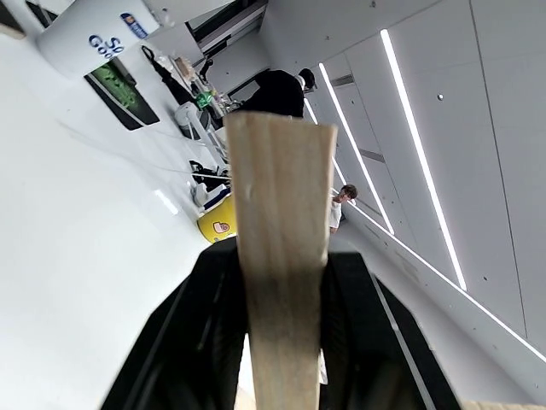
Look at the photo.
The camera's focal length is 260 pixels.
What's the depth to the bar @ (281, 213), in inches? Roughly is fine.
3 in.
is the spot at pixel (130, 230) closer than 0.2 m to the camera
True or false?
False.
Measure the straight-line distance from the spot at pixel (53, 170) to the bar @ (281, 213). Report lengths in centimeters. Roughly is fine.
32 cm.
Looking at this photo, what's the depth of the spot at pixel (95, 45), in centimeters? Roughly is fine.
39 cm.
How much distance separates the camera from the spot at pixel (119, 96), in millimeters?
568 mm.
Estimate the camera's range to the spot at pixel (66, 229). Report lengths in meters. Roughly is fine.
0.25 m.
